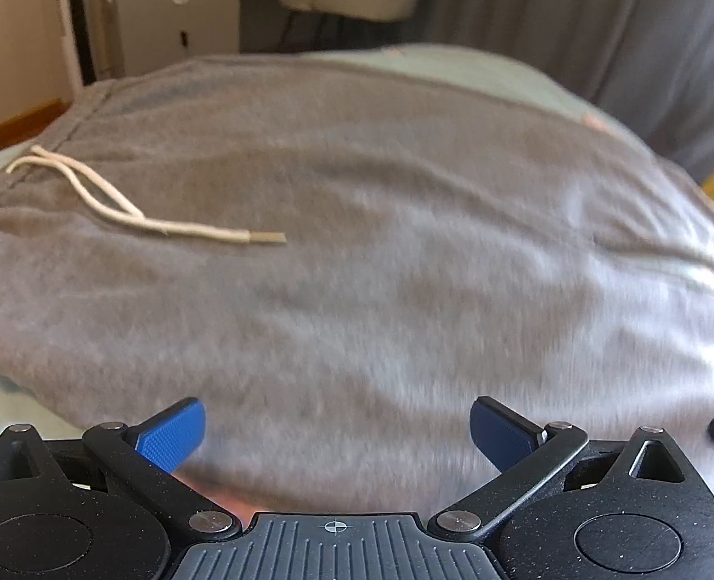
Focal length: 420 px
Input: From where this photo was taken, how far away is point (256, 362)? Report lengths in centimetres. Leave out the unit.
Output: 20.8
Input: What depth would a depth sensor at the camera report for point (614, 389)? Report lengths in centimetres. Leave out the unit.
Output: 22.7
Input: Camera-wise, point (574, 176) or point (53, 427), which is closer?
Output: point (53, 427)
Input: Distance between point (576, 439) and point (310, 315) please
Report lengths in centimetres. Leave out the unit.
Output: 16.9
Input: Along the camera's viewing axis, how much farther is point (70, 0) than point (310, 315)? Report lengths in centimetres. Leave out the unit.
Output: 61.1
